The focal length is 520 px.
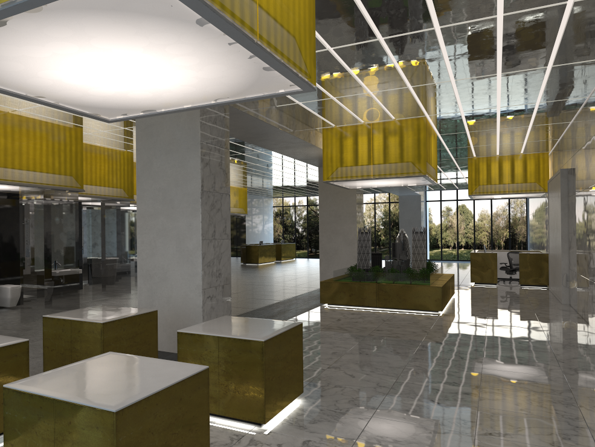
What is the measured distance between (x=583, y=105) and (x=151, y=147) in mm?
12122

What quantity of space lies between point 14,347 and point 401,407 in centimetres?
539

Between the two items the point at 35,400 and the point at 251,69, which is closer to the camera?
the point at 35,400

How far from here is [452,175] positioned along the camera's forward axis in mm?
35134

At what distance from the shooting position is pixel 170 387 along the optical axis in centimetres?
444

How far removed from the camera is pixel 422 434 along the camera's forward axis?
688 cm

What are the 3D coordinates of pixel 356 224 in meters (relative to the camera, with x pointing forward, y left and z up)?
(23.38, -2.41, -0.06)

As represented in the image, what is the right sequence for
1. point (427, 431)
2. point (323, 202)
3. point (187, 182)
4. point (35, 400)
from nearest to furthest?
1. point (35, 400)
2. point (427, 431)
3. point (187, 182)
4. point (323, 202)

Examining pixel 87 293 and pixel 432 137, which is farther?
pixel 87 293

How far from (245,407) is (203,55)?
4.33 metres

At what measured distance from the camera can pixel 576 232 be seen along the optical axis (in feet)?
59.4

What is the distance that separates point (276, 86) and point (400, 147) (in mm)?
11524

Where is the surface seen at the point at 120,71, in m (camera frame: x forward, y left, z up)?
(5.00, 1.76, 1.55)

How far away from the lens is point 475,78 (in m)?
12.9

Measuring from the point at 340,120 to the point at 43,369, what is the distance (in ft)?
38.6

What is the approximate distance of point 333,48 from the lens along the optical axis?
10.1m

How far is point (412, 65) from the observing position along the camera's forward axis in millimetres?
11499

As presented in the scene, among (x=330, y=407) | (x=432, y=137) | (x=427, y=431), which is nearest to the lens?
(x=427, y=431)

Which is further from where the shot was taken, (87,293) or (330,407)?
(87,293)

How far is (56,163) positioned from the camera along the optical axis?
47.0 feet

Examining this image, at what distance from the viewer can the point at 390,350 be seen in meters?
11.6

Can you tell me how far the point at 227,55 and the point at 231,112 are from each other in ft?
25.2

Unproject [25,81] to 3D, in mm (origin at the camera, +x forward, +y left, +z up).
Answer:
(5030, 2847, 1534)
